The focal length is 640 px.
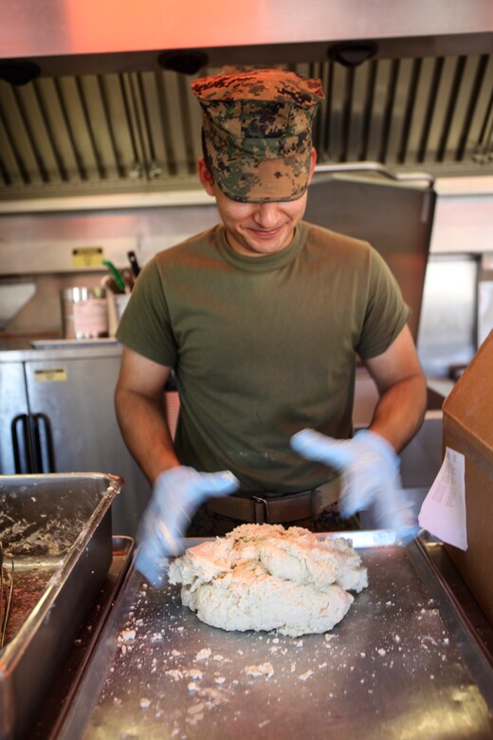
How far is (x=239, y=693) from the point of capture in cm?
79

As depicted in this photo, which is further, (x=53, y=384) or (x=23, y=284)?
(x=23, y=284)

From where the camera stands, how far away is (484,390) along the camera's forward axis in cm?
95

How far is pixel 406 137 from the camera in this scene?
9.76 feet

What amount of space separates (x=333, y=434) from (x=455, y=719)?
83 cm

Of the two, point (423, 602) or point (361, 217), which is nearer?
point (423, 602)

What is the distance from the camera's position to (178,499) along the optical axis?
3.91 ft

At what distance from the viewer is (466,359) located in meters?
3.22

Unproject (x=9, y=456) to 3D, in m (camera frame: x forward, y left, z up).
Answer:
(2.71, 1.01, -0.37)

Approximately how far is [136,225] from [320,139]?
3.24 feet

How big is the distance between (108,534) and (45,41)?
66.3 inches

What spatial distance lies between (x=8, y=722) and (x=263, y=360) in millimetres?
924

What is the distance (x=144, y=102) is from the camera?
284 cm

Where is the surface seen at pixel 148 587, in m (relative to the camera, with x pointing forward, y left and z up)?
(1.03, 0.16, -0.35)

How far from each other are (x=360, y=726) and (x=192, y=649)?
0.26 m

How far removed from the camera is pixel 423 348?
125 inches

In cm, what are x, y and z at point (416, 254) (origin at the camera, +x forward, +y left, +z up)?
(286, -77, 52)

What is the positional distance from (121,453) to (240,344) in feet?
4.59

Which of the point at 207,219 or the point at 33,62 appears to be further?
the point at 207,219

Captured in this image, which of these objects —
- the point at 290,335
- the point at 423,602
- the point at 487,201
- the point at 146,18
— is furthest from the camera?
the point at 487,201

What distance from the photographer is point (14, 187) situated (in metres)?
3.13

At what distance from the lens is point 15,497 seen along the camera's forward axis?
110cm

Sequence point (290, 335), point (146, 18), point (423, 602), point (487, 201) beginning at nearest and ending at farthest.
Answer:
point (423, 602), point (290, 335), point (146, 18), point (487, 201)
